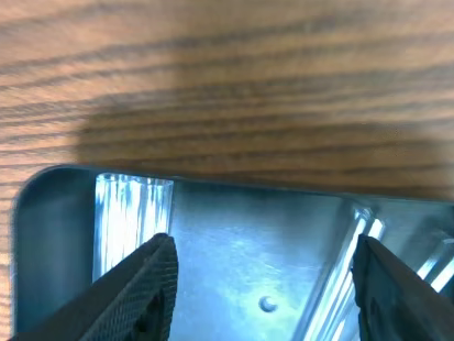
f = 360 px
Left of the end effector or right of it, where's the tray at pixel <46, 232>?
Left.
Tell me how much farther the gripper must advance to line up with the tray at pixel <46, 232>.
2.8cm.
